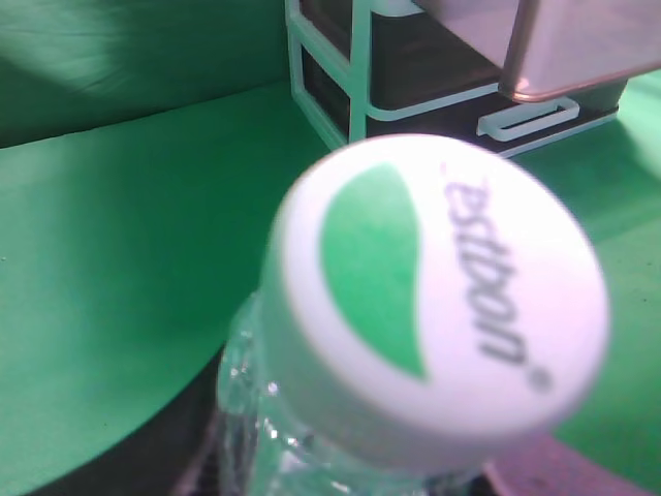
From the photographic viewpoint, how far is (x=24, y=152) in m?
0.575

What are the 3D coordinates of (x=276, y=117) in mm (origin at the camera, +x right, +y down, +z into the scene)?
(-66, -140, 624)

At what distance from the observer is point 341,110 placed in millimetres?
512

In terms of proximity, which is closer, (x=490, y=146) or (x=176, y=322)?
(x=176, y=322)

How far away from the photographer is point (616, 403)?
1.177ft

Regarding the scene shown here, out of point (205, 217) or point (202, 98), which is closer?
point (205, 217)

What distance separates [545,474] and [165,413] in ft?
0.180

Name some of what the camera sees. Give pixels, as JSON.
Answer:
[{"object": "water bottle", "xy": [413, 342]}]

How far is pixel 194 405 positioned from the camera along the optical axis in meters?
0.082

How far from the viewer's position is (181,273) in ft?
1.494

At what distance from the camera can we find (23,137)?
1.861 feet

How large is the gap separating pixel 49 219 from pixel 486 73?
440mm

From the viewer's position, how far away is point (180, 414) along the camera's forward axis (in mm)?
79

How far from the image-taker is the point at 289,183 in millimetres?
539

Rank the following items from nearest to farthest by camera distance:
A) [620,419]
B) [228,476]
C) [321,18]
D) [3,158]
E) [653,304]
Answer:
[228,476] → [620,419] → [653,304] → [321,18] → [3,158]

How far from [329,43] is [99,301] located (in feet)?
1.032

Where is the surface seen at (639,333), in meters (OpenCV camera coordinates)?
(0.240, 0.079, 0.397)

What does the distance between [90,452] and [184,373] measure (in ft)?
0.254
